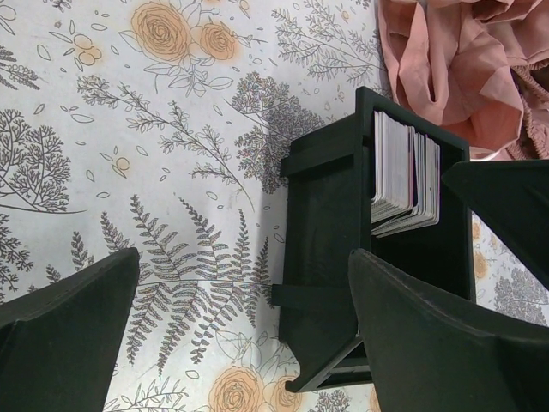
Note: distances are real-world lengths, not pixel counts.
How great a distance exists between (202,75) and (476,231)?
0.358 metres

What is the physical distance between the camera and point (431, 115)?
0.359 meters

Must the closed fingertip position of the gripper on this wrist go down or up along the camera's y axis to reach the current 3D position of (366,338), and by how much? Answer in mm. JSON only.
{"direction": "down", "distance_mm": 26}

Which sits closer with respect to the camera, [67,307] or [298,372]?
[67,307]

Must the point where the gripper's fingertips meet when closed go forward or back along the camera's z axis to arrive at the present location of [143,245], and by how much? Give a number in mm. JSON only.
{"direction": "forward", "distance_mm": 57}

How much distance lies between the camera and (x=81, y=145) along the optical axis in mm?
193

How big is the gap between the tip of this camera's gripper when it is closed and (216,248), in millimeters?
88

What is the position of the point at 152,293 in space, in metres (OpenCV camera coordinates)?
(-0.070, 0.050, 0.204)

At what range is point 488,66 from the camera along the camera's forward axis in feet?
1.189

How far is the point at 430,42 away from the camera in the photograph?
388mm

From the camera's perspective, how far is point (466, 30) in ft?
1.333

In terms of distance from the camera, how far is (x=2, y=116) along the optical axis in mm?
172

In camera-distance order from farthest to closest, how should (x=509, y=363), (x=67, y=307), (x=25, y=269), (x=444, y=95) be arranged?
(x=444, y=95) → (x=25, y=269) → (x=67, y=307) → (x=509, y=363)

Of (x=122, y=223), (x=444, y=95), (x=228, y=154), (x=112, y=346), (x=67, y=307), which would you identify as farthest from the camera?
(x=444, y=95)

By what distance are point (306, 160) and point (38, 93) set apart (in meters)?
0.159

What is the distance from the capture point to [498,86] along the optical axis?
34.1cm

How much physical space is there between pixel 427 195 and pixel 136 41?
0.203 meters

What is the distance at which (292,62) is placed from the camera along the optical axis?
0.297 m

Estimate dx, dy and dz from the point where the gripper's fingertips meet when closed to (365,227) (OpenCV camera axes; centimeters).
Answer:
(6.1, -0.9, 5.1)

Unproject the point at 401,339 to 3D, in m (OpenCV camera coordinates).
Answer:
(0.034, 0.036, 0.101)

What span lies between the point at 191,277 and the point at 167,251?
0.073 ft

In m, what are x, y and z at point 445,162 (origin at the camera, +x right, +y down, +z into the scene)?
(0.122, -0.031, 0.273)

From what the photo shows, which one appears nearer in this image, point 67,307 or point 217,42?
point 67,307

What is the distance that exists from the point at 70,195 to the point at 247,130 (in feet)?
0.408

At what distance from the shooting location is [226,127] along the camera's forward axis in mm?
250

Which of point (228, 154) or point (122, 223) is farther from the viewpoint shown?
point (228, 154)

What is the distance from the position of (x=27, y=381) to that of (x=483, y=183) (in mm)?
197
